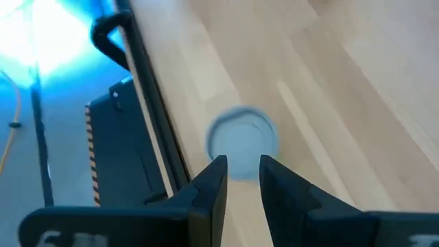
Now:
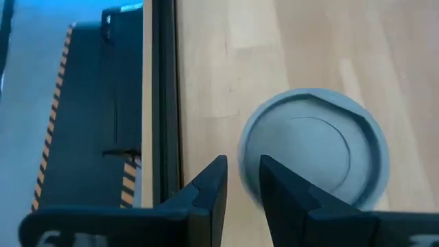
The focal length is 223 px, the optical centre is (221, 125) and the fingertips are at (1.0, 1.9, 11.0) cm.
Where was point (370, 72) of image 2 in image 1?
[298, 84]
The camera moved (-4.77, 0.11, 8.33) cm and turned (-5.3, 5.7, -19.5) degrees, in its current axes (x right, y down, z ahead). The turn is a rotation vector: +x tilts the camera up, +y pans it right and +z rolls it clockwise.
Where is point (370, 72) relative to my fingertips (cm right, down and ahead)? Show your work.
Match in image 1: (298, 84)
Lens distortion: small
Without the rotation = (298, 84) rotated by (5.3, -5.7, 19.5) degrees = (288, 88)
Parallax in x = 288 - 370 = -82 px
Pixels from centre = 288 - 221 = 67 px
Depth = (focal length · move right - pixels from centre · move ahead) / parallax = (223 · (-4.77) - 67 · 8.33) / (-82) = (-1063.71 - 558.11) / (-82) = -1621.82 / (-82) = 19.8 cm
Right of the camera ≈ 13.4 cm
Down from the camera ≈ -4.8 cm
Offset = (right, down, depth) - fingertips = (13.4, -4.8, 19.8) - (1.0, 1.9, 11.0) = (12.4, -6.7, 8.8) cm
Between the fingers? no
